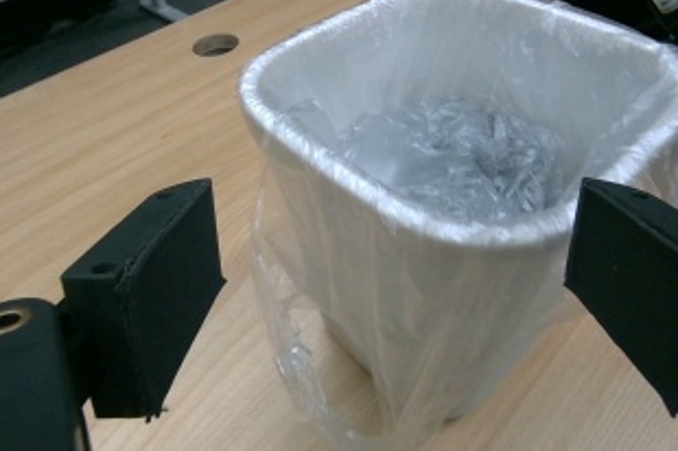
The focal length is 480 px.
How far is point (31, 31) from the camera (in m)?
1.94
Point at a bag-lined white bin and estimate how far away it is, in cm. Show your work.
Location: (438, 108)
Endpoints: (270, 331), (583, 13)
Apparent size = √((583 − 270)² + (331 − 13)²) = 446 px
True size ≈ 21.9 cm
Depth = focal length × true size / apparent size = 480 × 21.9 / 446 = 23.6 cm
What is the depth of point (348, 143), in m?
0.21
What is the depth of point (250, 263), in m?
0.30
